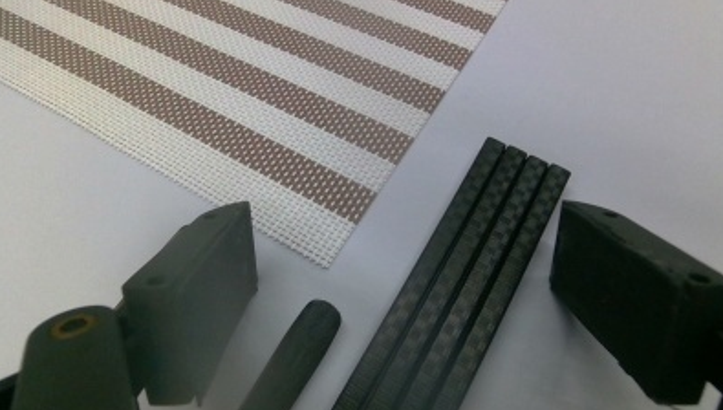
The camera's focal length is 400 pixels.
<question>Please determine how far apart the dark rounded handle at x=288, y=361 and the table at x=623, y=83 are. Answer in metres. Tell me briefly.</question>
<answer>approx 0.138 meters</answer>
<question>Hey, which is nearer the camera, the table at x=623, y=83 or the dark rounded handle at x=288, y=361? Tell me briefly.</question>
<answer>Should be the dark rounded handle.</answer>
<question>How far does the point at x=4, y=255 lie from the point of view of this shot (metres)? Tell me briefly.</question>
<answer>Maybe 0.107 meters.</answer>
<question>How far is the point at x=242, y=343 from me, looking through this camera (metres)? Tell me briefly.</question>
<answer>Maybe 0.095 meters.</answer>
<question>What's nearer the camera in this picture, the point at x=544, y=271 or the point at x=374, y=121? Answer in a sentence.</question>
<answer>The point at x=544, y=271 is closer to the camera.</answer>
